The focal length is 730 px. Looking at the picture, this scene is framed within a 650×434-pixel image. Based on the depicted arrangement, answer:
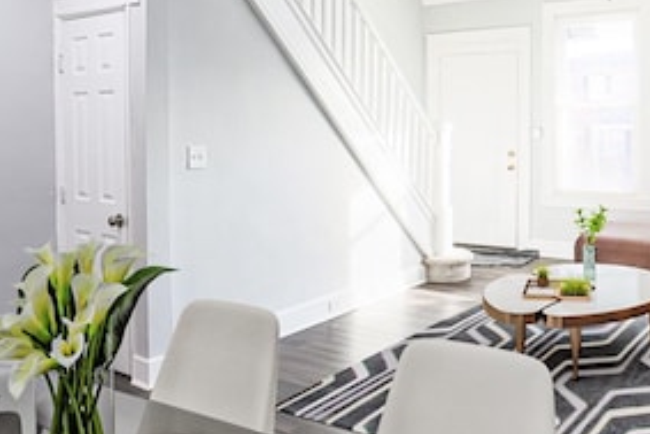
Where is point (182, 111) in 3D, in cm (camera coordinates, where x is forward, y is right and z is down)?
(380, -73, -55)

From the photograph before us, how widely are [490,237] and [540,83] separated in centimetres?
159

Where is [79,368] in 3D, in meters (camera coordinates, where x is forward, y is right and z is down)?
(1.42, -0.45, 0.27)

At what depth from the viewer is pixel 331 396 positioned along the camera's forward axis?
11.7 feet

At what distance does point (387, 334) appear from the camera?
14.8 ft

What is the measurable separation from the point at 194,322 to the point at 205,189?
1.97 m

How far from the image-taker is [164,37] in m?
3.63

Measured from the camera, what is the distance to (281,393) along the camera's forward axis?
3.65 metres

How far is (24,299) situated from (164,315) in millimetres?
2424

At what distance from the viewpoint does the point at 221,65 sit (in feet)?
13.2

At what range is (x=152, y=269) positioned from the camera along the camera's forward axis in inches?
58.0

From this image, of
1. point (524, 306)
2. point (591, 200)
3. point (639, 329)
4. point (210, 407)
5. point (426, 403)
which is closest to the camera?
point (426, 403)

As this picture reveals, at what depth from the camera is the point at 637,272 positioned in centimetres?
431

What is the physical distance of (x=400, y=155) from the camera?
5708 millimetres

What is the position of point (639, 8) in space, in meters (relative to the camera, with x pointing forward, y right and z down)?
(6.00, 2.73, -1.81)

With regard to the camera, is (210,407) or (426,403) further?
(210,407)

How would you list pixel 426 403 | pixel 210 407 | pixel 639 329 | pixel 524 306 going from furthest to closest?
pixel 639 329 → pixel 524 306 → pixel 210 407 → pixel 426 403

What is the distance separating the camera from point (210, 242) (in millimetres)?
4048

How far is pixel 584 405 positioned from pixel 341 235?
7.06 feet

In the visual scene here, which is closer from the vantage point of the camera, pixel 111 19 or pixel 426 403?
pixel 426 403

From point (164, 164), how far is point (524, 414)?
263 cm

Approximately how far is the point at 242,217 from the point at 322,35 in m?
1.30

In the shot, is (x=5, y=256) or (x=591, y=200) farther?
(x=591, y=200)
